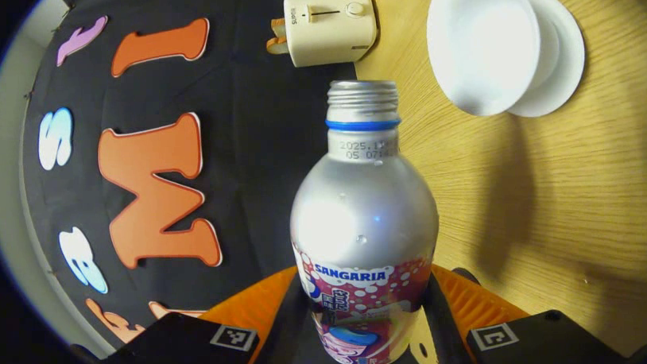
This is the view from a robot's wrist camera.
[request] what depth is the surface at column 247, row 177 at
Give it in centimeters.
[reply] 52.1 cm.
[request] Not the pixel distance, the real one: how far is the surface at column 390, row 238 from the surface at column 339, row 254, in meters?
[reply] 0.019 m.
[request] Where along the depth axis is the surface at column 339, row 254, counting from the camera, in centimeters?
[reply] 8.7 cm.
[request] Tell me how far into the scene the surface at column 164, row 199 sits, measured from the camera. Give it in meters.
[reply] 0.484 m.
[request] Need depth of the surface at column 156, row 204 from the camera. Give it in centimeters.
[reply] 48.1 cm.
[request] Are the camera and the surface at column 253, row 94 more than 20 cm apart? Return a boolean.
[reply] True
